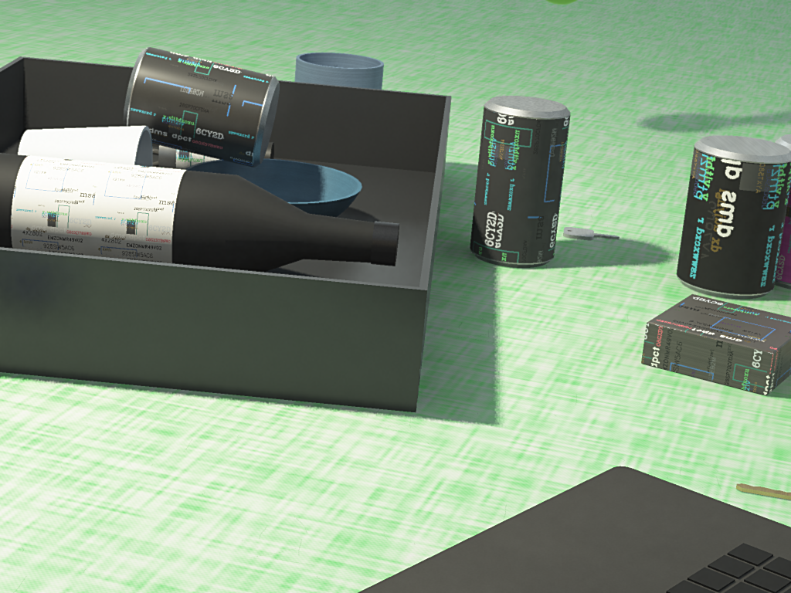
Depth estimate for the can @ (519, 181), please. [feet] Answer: 4.1 ft
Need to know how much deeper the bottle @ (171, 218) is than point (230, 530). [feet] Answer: 1.0 ft
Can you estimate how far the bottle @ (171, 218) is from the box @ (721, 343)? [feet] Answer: 1.2 ft
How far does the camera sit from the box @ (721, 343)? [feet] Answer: 3.4 ft
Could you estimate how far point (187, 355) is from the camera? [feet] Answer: 3.1 ft
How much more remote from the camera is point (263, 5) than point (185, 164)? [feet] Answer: 3.6 ft
